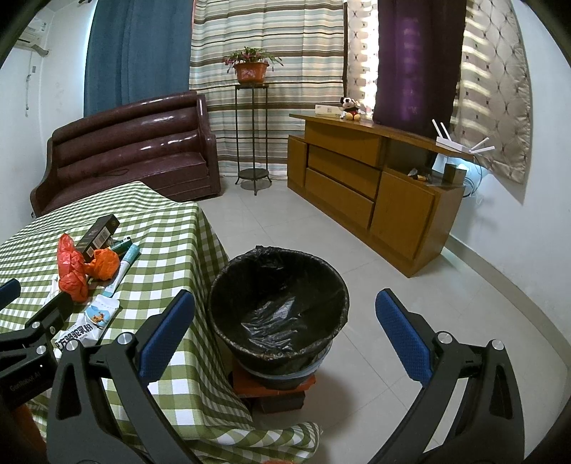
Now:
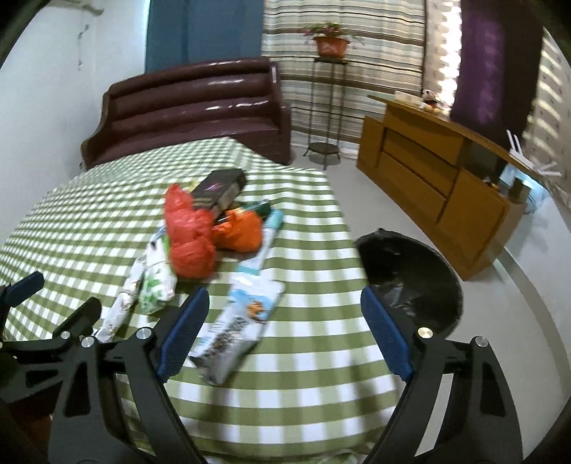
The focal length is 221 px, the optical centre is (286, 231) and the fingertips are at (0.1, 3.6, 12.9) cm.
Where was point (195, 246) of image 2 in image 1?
[70, 277]
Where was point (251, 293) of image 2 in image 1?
[100, 309]
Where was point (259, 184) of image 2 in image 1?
[137, 224]
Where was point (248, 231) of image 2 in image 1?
[104, 264]
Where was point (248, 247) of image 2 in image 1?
[106, 276]
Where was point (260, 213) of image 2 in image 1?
[124, 248]
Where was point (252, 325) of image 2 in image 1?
[93, 330]
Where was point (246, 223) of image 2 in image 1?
[102, 258]
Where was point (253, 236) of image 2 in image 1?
[108, 268]
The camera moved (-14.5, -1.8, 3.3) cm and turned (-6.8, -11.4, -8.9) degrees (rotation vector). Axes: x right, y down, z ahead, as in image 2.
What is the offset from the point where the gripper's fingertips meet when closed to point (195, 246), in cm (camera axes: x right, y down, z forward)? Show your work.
Same point in image 1: (70, 277)
Lens distortion: too large to triangulate
Estimated depth ≈ 17.9 cm
Right of the camera ≈ -7.9 cm
Down from the camera ≈ 1.3 cm
Offset = (right, down, depth) - fingertips = (-7.9, 1.3, 17.9) - (0.1, 3.6, 12.9) = (-8.0, -2.3, 5.0) cm
Between the fingers? no
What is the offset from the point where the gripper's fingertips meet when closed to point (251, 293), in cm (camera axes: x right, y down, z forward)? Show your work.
Same point in image 1: (100, 309)
Lens distortion: too large to triangulate
Estimated depth ≈ 17.5 cm
Right of the camera ≈ -2.9 cm
Down from the camera ≈ 5.1 cm
Offset = (right, down, depth) - fingertips = (-2.9, 5.1, 17.5) - (0.1, 3.6, 12.9) = (-3.0, 1.5, 4.6) cm
Between the fingers? no
